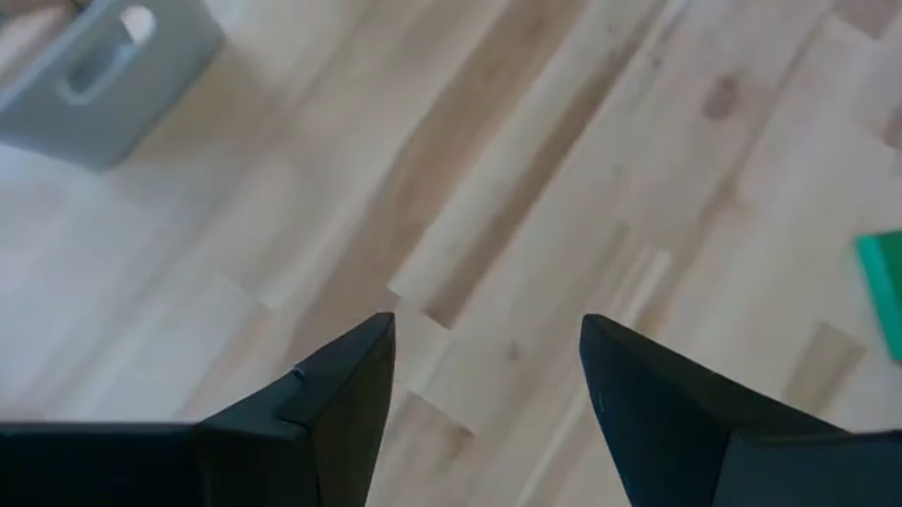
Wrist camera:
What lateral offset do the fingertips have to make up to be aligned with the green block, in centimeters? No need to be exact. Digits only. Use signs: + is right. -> 24
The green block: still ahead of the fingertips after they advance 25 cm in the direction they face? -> no
